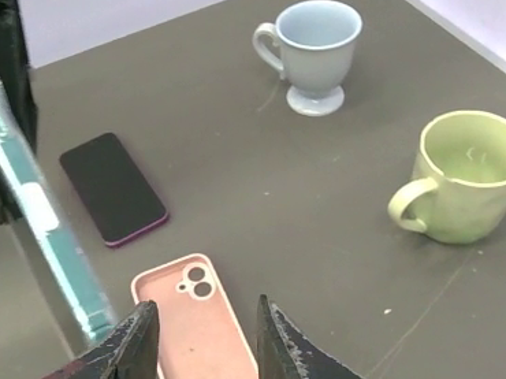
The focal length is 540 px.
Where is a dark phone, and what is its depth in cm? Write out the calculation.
Position in the image: (126, 208)
Edges: (85, 203), (140, 172)
Size in the image = √((140 − 85)² + (203 − 172)²) = 63 px
True size ≈ 6.5 cm
Depth = focal length × true size / size in the image = 540 × 6.5 / 63 = 55.7 cm
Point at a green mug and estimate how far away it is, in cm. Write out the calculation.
Position in the image: (475, 158)
Edges: (435, 239), (493, 114)
Size in the image = √((493 − 435)² + (239 − 114)²) = 138 px
True size ≈ 11.7 cm
Depth = focal length × true size / size in the image = 540 × 11.7 / 138 = 45.8 cm
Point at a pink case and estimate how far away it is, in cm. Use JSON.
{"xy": [208, 367], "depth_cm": 43.7}
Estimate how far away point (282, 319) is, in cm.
12.5
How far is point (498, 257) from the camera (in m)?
0.47
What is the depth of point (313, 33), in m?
0.57
